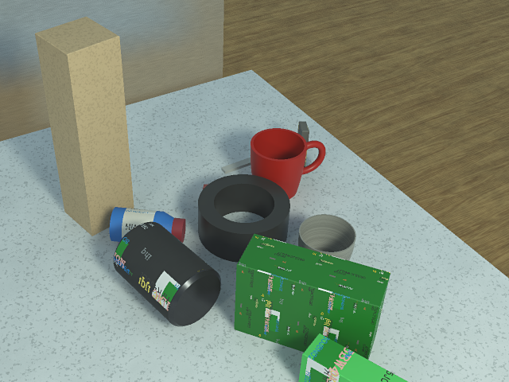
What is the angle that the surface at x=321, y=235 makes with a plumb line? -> 11 deg
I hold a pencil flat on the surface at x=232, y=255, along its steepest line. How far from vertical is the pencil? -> 0 deg
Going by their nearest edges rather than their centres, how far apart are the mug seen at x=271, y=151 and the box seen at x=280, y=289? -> 17.2 cm
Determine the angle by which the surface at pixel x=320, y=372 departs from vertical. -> 0 deg
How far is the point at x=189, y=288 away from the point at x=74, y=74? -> 25.7 cm
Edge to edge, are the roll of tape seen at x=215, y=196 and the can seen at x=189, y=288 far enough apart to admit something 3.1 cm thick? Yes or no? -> yes
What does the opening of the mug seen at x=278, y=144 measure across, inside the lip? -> 6.8 cm
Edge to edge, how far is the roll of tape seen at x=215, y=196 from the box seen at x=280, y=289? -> 5.8 cm
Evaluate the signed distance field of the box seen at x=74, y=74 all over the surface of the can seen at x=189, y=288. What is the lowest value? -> 8.5 cm
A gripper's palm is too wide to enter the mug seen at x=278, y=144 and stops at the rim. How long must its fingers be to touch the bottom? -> 7.0 cm
